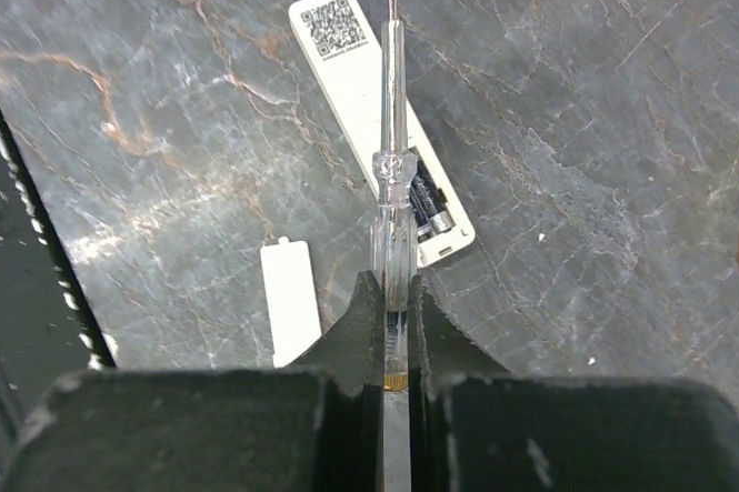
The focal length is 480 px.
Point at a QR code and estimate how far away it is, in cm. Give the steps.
Position in the image: (336, 33)
Opposite edges: (323, 6), (346, 52)
Span in the image = sqrt((346 - 323)^2 + (52 - 6)^2) = 51 px
Real span: about 2.7 cm
Depth = focal length * real span / span in the image = 480 * 2.7 / 51 = 25.4 cm
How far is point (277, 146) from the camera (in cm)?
25.3
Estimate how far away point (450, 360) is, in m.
0.081
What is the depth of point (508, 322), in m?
0.257
